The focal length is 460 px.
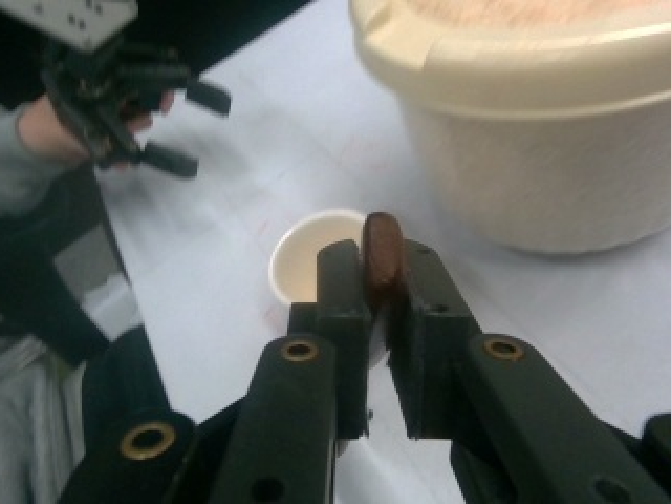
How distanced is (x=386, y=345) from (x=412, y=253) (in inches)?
0.93

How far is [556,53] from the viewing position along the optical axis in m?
0.149

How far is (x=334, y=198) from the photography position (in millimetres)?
360

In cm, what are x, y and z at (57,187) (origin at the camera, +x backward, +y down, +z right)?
(-45.8, -6.5, -28.3)

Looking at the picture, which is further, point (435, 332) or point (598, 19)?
point (598, 19)

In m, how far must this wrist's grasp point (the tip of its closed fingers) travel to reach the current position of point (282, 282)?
0.139

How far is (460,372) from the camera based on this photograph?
0.075m

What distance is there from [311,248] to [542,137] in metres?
0.133

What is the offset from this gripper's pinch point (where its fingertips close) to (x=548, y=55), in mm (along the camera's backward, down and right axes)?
(-38, -73, 62)

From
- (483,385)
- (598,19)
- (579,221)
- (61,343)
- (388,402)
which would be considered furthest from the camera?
(61,343)

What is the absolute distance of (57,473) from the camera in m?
0.350

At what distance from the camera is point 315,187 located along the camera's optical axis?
374mm

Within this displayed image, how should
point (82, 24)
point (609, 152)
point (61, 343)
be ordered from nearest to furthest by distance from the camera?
1. point (609, 152)
2. point (82, 24)
3. point (61, 343)

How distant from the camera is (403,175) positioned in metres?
0.347

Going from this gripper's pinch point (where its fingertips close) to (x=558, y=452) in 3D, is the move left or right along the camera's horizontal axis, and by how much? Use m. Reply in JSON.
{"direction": "right", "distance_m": 0.017}

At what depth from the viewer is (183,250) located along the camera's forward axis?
384 millimetres

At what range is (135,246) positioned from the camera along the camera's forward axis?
407mm

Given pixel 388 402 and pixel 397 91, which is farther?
pixel 388 402

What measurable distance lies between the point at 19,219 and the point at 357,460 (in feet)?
1.340

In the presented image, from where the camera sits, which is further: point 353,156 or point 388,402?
point 353,156

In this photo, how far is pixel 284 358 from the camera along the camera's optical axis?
0.071 m

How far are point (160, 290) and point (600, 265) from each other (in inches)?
12.25

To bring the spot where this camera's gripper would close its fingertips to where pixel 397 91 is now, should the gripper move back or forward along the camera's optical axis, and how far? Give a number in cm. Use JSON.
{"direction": "forward", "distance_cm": 8.0}

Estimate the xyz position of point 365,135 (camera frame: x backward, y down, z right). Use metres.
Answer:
(-0.390, -0.100, 0.026)

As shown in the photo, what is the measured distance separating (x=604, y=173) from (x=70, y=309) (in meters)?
0.550

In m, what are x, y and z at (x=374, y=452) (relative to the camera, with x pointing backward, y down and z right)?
(-0.240, 0.106, 0.021)
